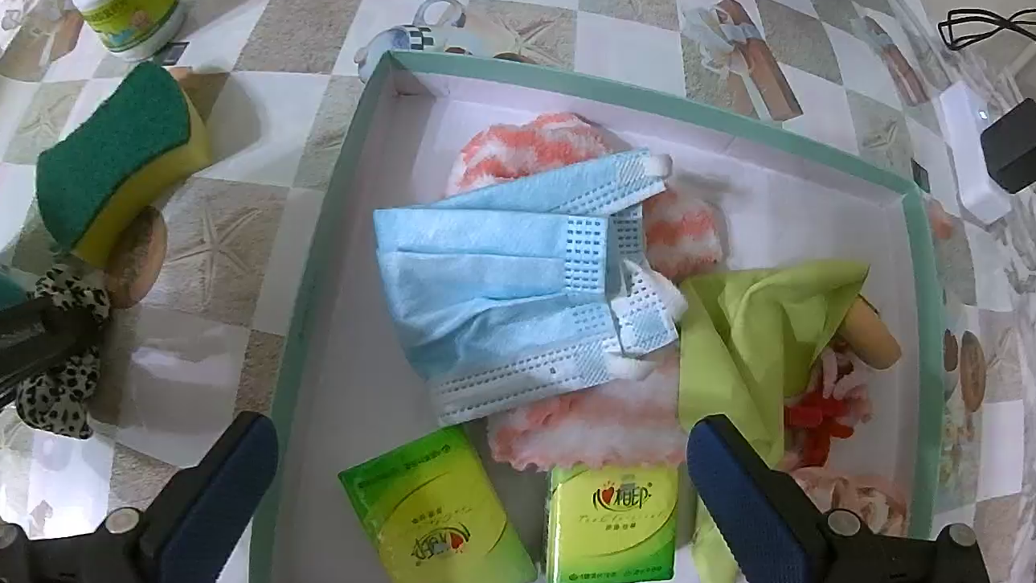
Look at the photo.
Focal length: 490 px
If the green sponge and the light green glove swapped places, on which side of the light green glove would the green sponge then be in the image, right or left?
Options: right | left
right
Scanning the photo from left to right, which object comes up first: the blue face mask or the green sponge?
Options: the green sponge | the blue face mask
the green sponge
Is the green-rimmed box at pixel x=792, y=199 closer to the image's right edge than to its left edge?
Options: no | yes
yes
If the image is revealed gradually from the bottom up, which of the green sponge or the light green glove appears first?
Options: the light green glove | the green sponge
the light green glove
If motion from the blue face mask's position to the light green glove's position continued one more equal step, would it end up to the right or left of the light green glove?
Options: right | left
right
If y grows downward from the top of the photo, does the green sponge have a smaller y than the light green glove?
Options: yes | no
yes
